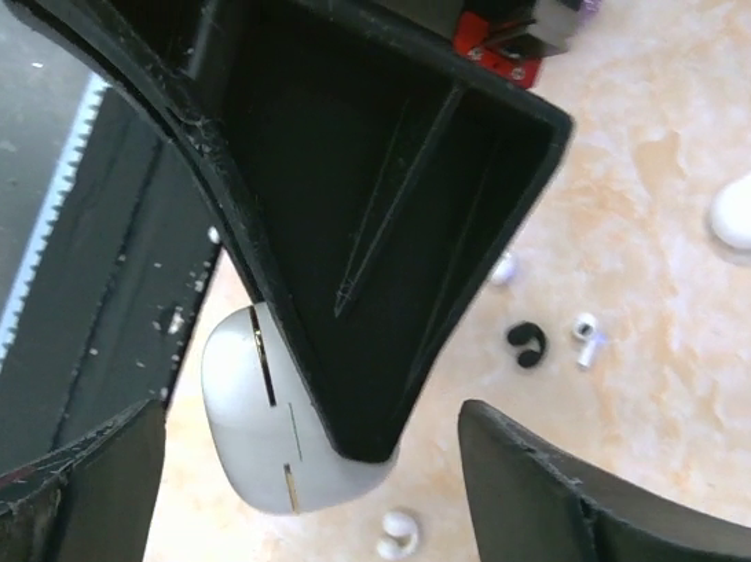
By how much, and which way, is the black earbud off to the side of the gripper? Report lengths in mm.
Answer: 121 right
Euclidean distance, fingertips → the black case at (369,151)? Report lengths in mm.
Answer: 68
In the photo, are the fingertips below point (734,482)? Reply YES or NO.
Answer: NO.
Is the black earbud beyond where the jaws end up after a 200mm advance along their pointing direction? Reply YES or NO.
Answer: NO.
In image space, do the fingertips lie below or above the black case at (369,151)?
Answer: Below.
